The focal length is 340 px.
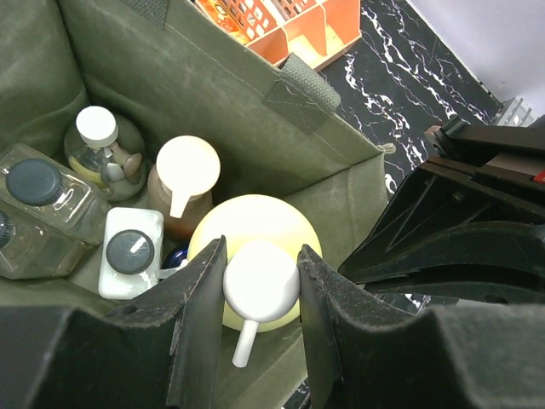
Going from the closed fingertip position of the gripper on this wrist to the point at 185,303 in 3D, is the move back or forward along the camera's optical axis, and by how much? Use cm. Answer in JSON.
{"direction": "back", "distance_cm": 7.1}

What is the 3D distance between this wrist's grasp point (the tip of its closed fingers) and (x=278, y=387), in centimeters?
7.5

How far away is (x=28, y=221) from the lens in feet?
0.83

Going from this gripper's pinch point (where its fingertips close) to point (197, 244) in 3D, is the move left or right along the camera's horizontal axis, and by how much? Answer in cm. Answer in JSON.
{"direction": "left", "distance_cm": 3.5}

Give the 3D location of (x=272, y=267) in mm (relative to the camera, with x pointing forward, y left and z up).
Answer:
(126, -3, -23)

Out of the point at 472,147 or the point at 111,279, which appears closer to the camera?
the point at 472,147

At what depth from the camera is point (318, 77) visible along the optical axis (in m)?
0.20

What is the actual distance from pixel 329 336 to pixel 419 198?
0.12 m

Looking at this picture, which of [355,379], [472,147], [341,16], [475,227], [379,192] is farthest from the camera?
[341,16]

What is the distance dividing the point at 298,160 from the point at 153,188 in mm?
137

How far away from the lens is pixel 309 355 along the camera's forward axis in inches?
4.08

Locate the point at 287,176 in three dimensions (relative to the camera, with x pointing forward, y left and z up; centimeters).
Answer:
(28.4, -1.8, 2.5)

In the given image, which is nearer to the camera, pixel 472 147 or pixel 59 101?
pixel 472 147

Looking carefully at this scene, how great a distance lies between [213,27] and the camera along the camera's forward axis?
0.19 meters

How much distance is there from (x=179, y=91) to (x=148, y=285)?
15.5 centimetres

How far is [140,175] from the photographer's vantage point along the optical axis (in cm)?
37.3

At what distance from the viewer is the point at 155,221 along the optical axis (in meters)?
0.28

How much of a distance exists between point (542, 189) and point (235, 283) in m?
0.11

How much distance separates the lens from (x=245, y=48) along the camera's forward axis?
189 mm

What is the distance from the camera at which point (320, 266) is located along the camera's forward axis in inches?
4.37

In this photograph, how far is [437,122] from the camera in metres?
0.63

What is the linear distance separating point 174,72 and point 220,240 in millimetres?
149

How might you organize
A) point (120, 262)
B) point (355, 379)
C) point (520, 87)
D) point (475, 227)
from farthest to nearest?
point (520, 87) → point (120, 262) → point (475, 227) → point (355, 379)

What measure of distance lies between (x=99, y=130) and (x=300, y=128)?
0.561 ft

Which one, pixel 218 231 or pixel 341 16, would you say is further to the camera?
pixel 341 16

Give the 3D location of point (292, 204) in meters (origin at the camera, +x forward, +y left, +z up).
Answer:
(0.295, -0.023, 0.002)

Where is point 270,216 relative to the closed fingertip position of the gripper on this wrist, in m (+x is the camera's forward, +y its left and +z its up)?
(0.030, -0.004, 0.014)
